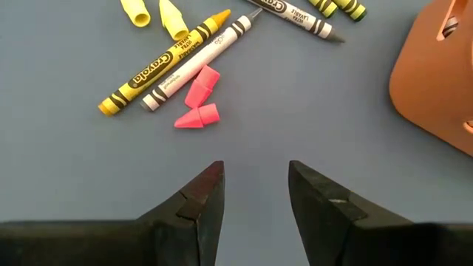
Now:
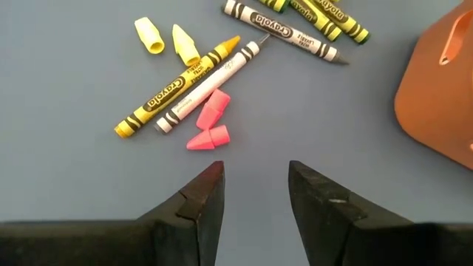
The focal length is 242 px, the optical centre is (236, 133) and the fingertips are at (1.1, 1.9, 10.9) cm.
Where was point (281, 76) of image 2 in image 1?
[273, 53]
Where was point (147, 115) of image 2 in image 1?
[133, 92]
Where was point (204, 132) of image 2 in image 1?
[193, 110]
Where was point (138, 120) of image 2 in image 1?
[123, 97]
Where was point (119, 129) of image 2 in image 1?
[103, 107]
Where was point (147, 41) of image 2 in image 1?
[131, 11]
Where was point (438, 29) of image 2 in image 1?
[437, 4]
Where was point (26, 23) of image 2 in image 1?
out of view
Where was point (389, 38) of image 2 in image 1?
[386, 14]
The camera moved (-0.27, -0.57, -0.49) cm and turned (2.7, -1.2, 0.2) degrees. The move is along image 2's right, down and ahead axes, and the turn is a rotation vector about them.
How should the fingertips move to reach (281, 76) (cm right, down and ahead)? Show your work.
Same point in image 1: (273, 53)
Lens distortion: small
Corrected for the turn = (273, 53) rotated by (-2.7, 1.2, -0.2) degrees = (277, 65)
Disparity in y = 65 − 76 = -11 px
Pixels from centre = 65 − 133 = -68 px
Depth = (focal length × move down − pixels from centre × move ahead) / disparity = (242 × (-0.57) − (-68) × (-0.49)) / (-11) = (-137.94 − 33.32) / (-11) = -171.26 / (-11) = 15.6 cm
Right of the camera = (x − centre x) × depth / focal length = (281 − 236) × 15.6 / 242 = 2.9 cm
Down from the camera = (y − centre y) × depth / focal length = (76 − 133) × 15.6 / 242 = -3.7 cm
Offset = (right, down, depth) − fingertips = (2.9, -3.7, 15.6) − (1.1, 1.9, 10.9) = (1.8, -5.6, 4.7) cm
Between the fingers? no
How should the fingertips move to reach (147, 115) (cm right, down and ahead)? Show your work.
Same point in image 1: (133, 92)
Lens distortion: small
Corrected for the turn = (133, 92) rotated by (-2.7, 1.2, -0.2) degrees = (139, 104)
Disparity in y = 104 − 115 = -11 px
Pixels from centre = 104 − 133 = -29 px
Depth = (focal length × move down − pixels from centre × move ahead) / disparity = (242 × (-0.57) − (-29) × (-0.49)) / (-11) = (-137.94 − 14.21) / (-11) = -152.15 / (-11) = 13.8 cm
Right of the camera = (x − centre x) × depth / focal length = (147 − 236) × 13.8 / 242 = -5.1 cm
Down from the camera = (y − centre y) × depth / focal length = (115 − 133) × 13.8 / 242 = -1.0 cm
Offset = (right, down, depth) − fingertips = (-5.1, -1.0, 13.8) − (1.1, 1.9, 10.9) = (-6.2, -2.9, 2.9) cm
Between the fingers? no
